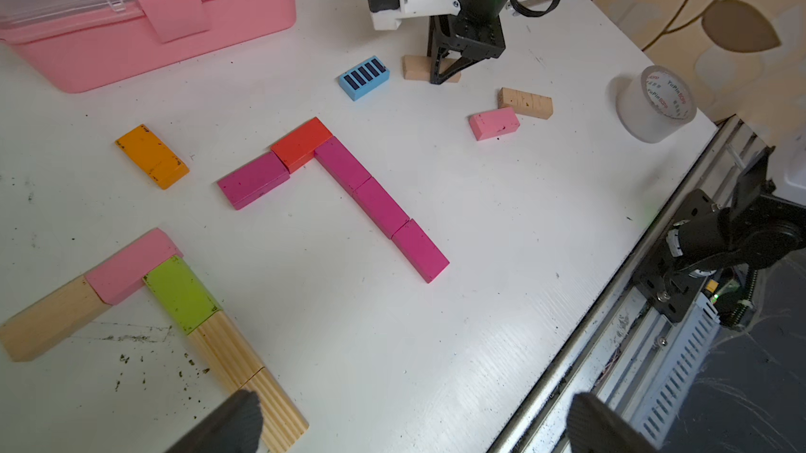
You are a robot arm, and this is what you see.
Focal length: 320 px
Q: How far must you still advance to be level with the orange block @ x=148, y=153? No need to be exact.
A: 23 cm
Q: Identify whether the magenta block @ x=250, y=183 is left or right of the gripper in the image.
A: left
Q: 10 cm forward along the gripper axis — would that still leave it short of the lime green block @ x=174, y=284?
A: yes
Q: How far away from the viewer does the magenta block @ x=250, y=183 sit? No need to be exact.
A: 31 cm
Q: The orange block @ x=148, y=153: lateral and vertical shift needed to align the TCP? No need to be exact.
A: left: 25 cm and up: 1 cm
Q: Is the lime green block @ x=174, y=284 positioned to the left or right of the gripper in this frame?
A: left
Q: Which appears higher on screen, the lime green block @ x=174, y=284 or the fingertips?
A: the lime green block @ x=174, y=284
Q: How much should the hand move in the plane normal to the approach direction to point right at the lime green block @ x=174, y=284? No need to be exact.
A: left: 20 cm and down: 7 cm
